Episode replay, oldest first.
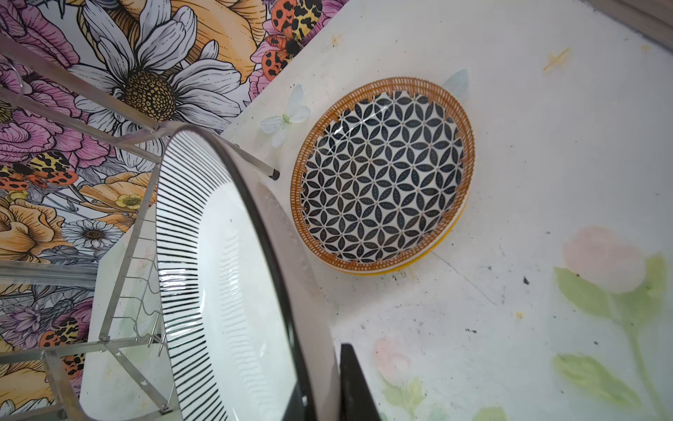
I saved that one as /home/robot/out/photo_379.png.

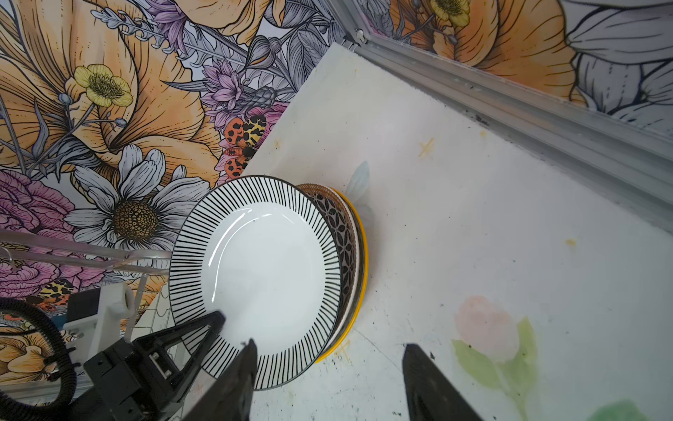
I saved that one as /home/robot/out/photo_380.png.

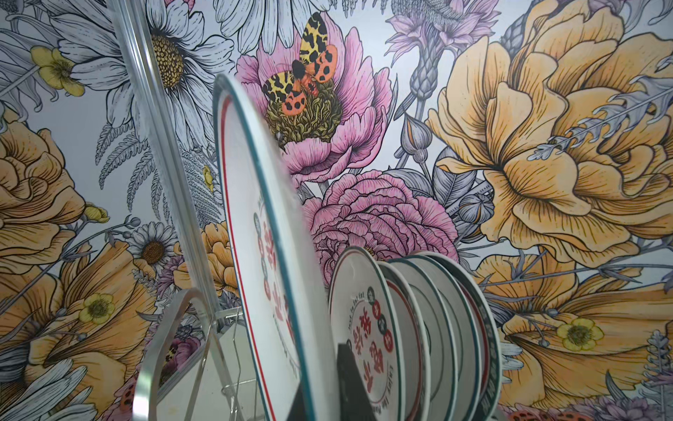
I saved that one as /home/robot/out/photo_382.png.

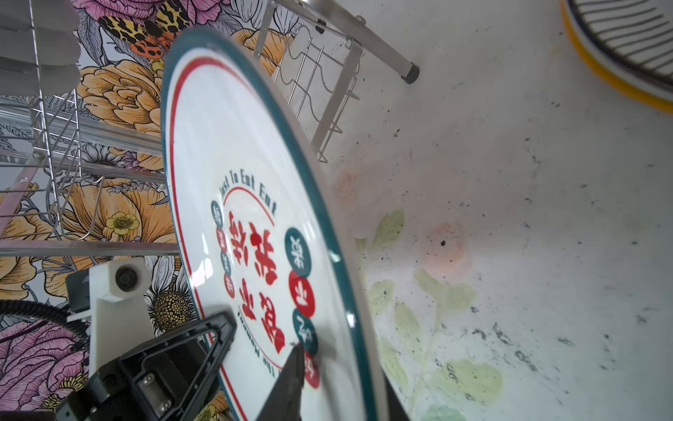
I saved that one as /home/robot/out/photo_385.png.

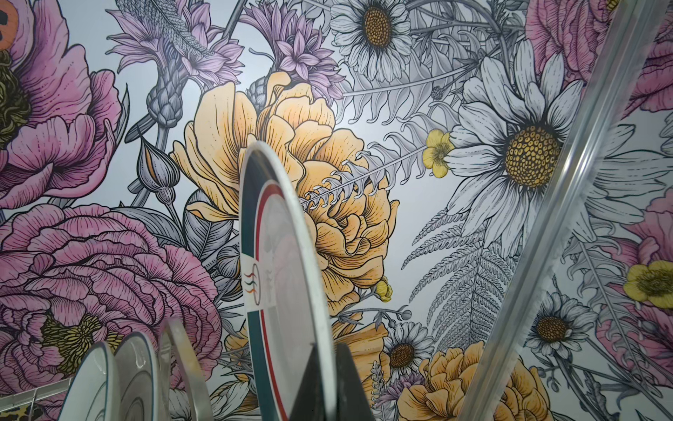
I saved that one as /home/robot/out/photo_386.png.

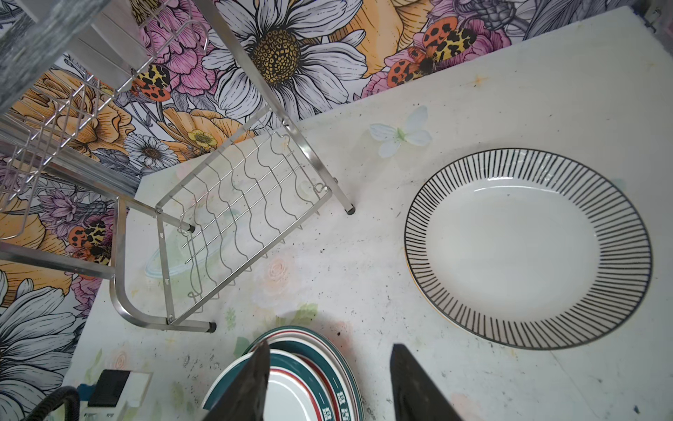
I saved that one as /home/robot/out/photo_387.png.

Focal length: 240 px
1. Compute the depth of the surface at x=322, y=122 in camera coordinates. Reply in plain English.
50.2 centimetres or so.
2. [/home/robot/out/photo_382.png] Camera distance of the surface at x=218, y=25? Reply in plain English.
Approximately 44.2 centimetres.
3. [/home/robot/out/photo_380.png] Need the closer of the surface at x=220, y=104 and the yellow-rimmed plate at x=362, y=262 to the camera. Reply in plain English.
Looks like the yellow-rimmed plate at x=362, y=262.
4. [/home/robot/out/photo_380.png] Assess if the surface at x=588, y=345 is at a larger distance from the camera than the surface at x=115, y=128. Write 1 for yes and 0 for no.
0
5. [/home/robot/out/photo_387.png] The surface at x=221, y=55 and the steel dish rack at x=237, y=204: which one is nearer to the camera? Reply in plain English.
The surface at x=221, y=55 is nearer.
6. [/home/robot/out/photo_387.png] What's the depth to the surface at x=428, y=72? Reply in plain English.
About 45.4 centimetres from the camera.
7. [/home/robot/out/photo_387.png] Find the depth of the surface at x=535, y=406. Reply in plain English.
I'd say 23.1 centimetres.
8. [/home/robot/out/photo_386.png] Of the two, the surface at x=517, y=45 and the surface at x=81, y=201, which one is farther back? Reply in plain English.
That's the surface at x=517, y=45.
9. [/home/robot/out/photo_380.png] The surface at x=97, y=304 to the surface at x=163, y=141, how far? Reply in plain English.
Roughly 31.8 centimetres.
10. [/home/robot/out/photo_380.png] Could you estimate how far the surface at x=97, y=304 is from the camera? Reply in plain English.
Maybe 23.3 centimetres.
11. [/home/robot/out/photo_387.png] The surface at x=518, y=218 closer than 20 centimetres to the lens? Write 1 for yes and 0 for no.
0
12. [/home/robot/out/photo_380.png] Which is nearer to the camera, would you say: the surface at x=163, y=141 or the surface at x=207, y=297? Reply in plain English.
The surface at x=207, y=297 is closest.
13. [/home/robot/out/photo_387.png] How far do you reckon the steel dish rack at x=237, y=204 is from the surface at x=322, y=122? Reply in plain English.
Somewhere around 24.6 centimetres.
